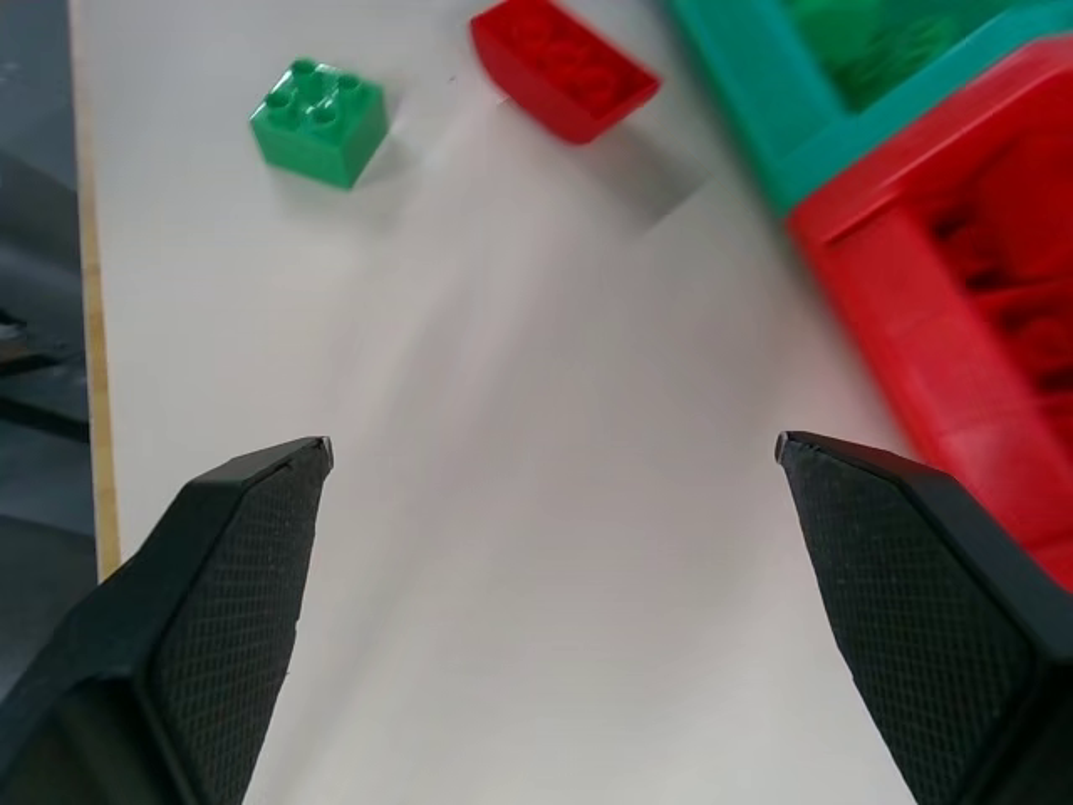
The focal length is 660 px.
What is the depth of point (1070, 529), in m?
0.150
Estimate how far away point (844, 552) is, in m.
0.085
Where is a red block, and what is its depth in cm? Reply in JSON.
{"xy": [564, 66], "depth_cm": 22.4}
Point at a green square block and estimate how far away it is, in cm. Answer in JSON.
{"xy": [321, 121], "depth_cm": 21.3}
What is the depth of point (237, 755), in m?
0.068
